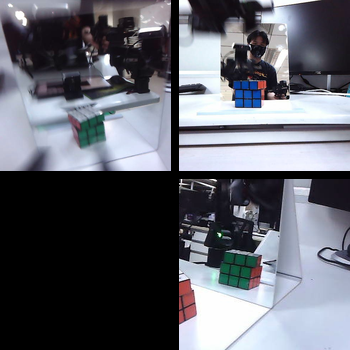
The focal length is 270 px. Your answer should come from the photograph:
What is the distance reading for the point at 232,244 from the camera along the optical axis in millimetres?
419

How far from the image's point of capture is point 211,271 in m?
0.462

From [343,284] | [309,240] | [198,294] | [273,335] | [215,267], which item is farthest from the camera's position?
[309,240]

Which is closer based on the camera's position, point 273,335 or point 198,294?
point 273,335

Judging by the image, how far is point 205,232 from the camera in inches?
16.66

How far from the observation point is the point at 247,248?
1.387 ft

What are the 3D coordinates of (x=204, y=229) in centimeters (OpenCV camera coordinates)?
(-9.5, -5.5, 42.1)

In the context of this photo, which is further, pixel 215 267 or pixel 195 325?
pixel 215 267

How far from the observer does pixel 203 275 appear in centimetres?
44.7

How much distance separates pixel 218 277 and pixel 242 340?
0.164 m

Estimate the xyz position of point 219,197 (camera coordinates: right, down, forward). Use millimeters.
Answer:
(-65, -97, 389)

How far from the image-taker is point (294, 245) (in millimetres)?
407

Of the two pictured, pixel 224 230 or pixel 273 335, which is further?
pixel 224 230

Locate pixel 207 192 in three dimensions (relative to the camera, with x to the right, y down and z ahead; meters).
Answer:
(-0.082, -0.105, 0.392)

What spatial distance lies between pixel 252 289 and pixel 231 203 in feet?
0.428

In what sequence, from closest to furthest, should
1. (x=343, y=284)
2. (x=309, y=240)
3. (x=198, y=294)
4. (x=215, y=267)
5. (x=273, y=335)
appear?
1. (x=273, y=335)
2. (x=198, y=294)
3. (x=343, y=284)
4. (x=215, y=267)
5. (x=309, y=240)

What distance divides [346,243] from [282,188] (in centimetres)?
29.7

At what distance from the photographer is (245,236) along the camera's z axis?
41.2cm

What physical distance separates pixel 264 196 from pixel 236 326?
0.179 m

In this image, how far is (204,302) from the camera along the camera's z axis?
36.9cm

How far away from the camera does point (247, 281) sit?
0.400 metres

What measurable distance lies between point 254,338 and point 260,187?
0.201 metres

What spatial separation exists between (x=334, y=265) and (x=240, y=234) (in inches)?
7.25
